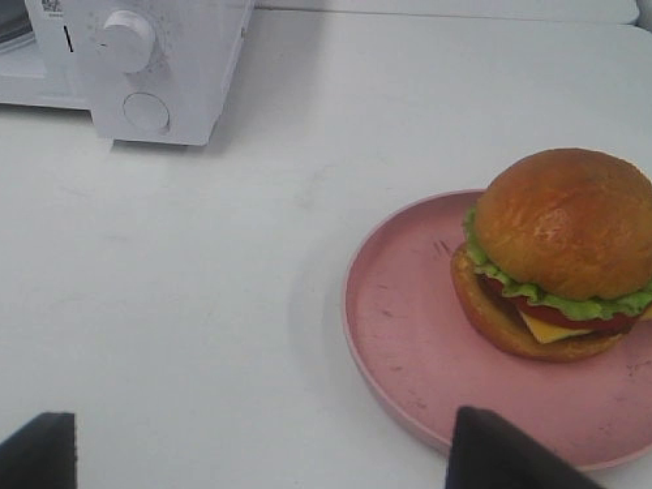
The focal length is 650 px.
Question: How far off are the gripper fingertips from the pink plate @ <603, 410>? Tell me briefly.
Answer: Measured from the fingertips, the pink plate @ <603, 410> is 32.9 cm away.

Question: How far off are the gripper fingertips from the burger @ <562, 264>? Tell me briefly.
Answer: Measured from the fingertips, the burger @ <562, 264> is 27.7 cm away.

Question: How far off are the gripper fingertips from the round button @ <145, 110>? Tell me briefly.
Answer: Measured from the fingertips, the round button @ <145, 110> is 41.8 cm away.

